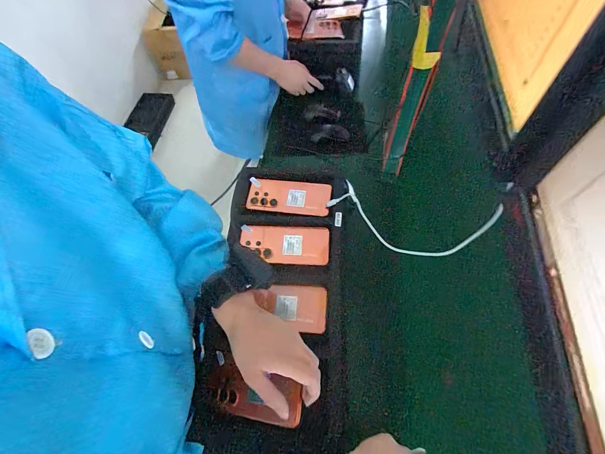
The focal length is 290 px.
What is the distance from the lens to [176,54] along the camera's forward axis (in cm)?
181.4

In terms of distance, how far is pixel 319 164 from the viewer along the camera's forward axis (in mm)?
844

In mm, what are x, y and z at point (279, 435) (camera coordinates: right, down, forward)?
(-31, 283, 394)

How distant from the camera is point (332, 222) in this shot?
1.810 feet

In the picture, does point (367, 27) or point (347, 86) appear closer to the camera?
point (347, 86)

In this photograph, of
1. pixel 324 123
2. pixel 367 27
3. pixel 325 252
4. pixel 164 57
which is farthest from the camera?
pixel 164 57

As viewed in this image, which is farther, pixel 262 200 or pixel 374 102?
pixel 374 102

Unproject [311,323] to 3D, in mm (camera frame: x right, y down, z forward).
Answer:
(14, 158, 477)

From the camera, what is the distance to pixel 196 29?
641 mm

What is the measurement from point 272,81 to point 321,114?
166mm

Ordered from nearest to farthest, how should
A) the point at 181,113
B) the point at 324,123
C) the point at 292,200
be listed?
the point at 292,200 < the point at 324,123 < the point at 181,113

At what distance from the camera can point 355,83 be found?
2.994 feet

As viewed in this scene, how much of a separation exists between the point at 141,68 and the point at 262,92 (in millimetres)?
1651

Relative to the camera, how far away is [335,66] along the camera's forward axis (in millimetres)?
891

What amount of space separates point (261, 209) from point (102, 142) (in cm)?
31.5

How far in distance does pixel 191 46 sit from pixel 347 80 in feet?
1.472

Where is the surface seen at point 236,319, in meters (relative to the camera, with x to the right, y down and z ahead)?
(-0.083, 0.116, 0.364)

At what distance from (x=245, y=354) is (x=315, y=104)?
74.4 centimetres

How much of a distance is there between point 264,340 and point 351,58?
859mm

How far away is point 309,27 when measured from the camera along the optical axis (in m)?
0.870

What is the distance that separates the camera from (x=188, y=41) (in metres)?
0.688

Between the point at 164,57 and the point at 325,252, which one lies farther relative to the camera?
the point at 164,57

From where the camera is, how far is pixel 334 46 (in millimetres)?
880
